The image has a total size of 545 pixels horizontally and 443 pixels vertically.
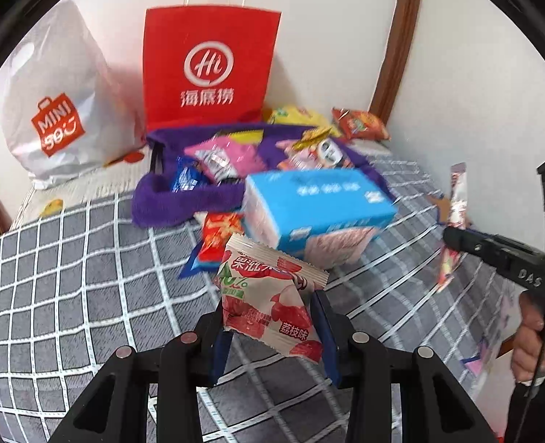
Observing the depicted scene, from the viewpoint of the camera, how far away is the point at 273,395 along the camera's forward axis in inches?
4.94

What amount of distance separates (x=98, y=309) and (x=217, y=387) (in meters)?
0.13

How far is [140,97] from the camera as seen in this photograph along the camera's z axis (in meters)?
0.34

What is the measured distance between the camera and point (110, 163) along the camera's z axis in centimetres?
31.5

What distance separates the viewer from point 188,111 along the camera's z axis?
0.35 metres

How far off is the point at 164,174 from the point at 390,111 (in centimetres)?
74.5

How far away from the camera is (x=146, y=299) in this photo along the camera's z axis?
0.544ft

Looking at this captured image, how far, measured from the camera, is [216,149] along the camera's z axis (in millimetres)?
248

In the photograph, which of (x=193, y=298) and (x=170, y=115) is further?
(x=170, y=115)

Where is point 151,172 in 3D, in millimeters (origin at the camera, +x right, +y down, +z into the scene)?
(-145, -61, 239)

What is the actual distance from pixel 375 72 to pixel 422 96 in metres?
0.18

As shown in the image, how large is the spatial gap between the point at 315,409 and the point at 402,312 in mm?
133

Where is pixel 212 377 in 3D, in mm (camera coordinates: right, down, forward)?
(-21, 52, 61)

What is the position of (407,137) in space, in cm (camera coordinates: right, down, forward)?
(44.7, -28.9, 61.0)

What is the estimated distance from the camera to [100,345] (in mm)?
123

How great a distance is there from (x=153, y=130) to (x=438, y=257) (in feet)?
1.65

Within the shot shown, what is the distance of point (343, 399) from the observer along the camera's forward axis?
0.13 m

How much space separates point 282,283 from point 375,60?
31.32 inches

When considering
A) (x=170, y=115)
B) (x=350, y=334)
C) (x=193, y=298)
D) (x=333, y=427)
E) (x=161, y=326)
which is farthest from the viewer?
(x=170, y=115)

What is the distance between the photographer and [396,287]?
21.7cm

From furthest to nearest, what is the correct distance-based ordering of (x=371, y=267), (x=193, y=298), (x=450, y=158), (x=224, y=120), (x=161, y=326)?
(x=450, y=158) → (x=224, y=120) → (x=371, y=267) → (x=193, y=298) → (x=161, y=326)

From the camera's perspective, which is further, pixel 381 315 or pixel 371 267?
pixel 371 267

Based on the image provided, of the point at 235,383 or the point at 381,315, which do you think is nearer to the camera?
the point at 235,383
